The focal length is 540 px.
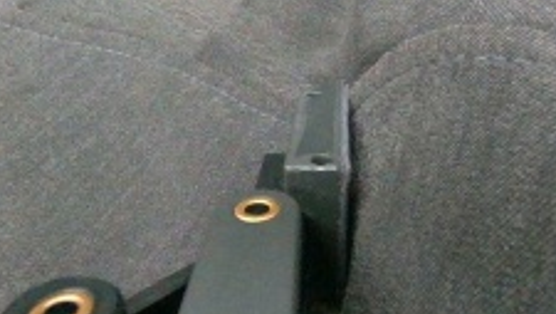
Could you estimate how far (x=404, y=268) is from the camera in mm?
70

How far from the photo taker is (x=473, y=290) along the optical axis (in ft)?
0.212

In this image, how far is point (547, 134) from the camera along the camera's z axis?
0.207ft

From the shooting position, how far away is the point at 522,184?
6.3cm

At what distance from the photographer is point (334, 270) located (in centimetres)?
7.8

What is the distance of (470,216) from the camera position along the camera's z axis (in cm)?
6.6

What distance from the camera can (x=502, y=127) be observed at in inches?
2.56

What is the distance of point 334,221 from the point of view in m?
0.077
